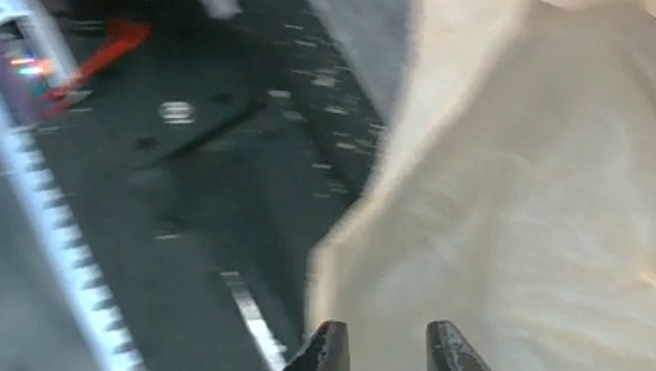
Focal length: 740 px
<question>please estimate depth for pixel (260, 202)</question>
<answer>33.3 cm.</answer>
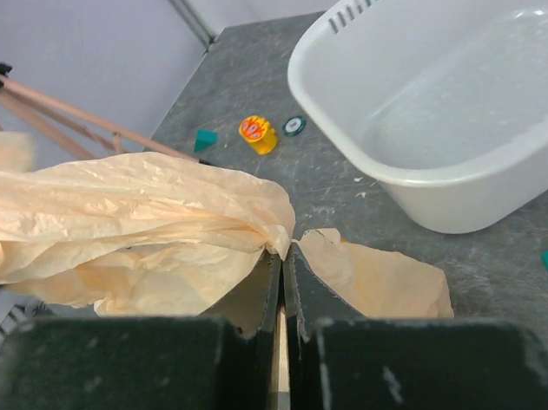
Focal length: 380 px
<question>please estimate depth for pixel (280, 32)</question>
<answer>74.3 cm.</answer>
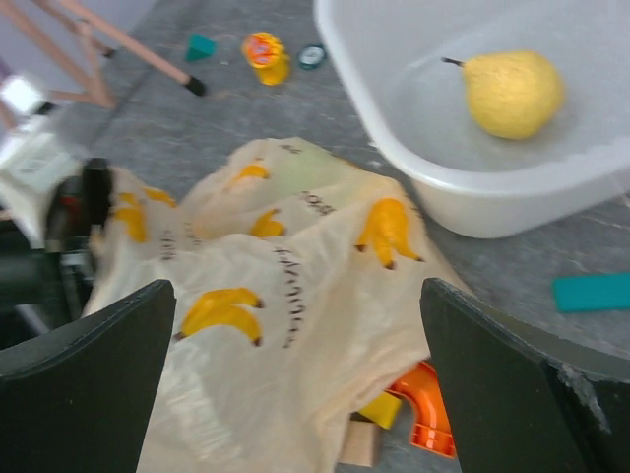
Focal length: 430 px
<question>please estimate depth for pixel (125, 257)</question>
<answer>24.2 cm.</answer>
